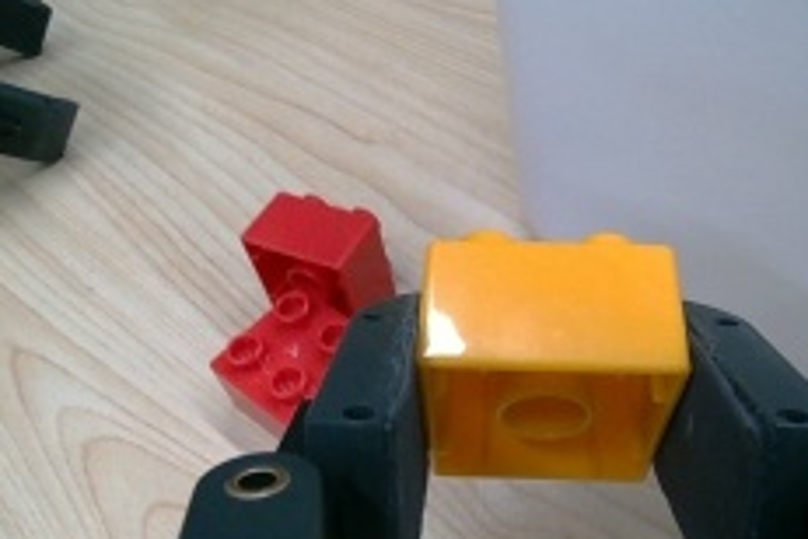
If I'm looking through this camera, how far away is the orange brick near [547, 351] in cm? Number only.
9
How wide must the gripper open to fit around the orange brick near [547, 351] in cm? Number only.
3
